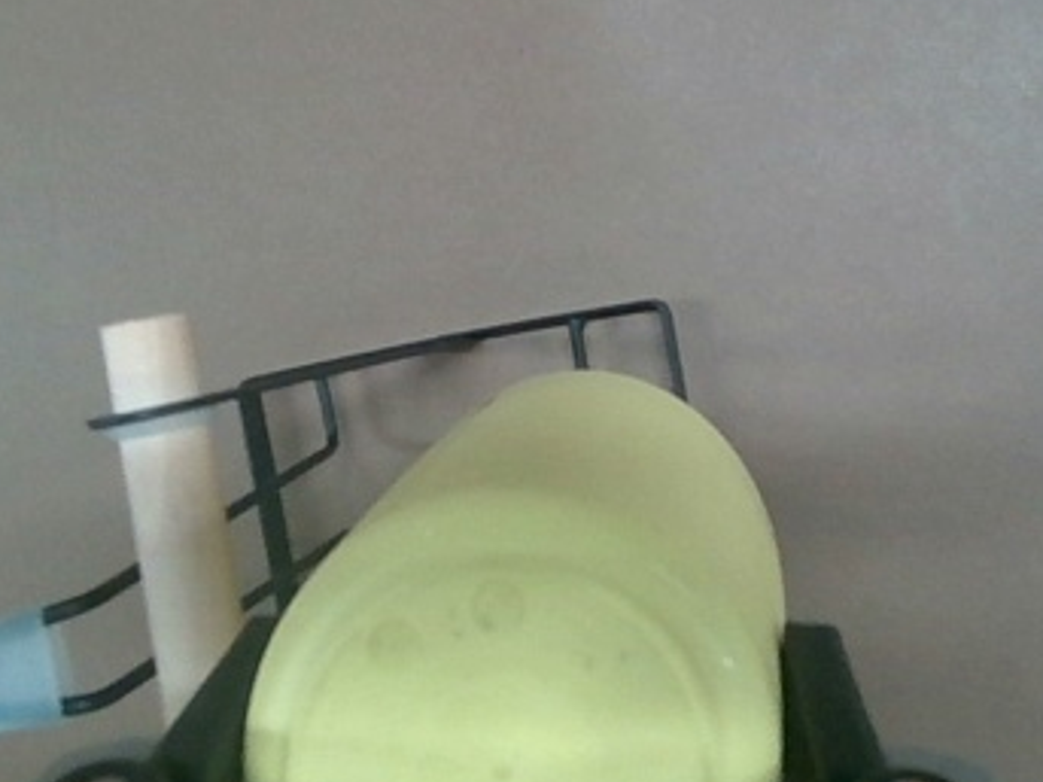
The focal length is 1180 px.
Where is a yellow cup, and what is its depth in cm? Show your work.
Pixel: (515, 753)
Edge pixels: (259, 672), (776, 672)
Size in pixels = 776 - 259 = 517 px
Real size ≈ 5.3 cm
Depth = focal length * real size / size in pixels = 1180 * 5.3 / 517 = 12.1 cm
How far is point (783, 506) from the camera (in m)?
0.338
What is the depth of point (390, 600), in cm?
11.6
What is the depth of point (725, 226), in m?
0.342
